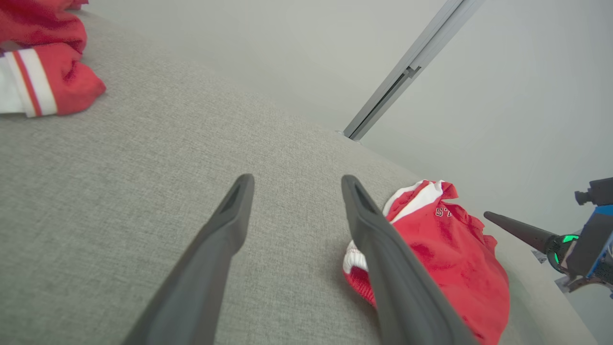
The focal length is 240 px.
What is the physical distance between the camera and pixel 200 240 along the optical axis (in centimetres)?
7.1

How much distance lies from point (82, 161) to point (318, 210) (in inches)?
7.21

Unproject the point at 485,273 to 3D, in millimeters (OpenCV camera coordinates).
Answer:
(198, 122, 258)

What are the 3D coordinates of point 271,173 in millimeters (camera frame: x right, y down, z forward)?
(-35, 8, 232)

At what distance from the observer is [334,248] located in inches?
8.09

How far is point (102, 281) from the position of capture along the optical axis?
117 millimetres

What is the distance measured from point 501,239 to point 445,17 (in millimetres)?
494

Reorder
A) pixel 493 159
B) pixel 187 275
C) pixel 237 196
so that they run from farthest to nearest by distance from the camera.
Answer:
1. pixel 493 159
2. pixel 237 196
3. pixel 187 275

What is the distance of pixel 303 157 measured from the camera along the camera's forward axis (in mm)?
280

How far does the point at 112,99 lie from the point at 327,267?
0.232 m

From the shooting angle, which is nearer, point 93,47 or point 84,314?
point 84,314

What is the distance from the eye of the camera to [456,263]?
0.819ft

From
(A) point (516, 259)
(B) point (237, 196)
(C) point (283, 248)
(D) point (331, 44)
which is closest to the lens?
(B) point (237, 196)

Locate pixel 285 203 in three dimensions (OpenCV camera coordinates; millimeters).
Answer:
(-20, 35, 212)

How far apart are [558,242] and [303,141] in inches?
13.21

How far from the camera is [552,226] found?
0.933 metres

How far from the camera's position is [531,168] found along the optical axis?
0.778 meters

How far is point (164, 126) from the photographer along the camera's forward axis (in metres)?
0.206

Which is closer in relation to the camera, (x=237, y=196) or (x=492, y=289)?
(x=237, y=196)

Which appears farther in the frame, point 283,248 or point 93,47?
point 93,47

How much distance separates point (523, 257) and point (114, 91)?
2.228 feet

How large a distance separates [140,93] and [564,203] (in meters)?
1.327

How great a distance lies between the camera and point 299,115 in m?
0.369
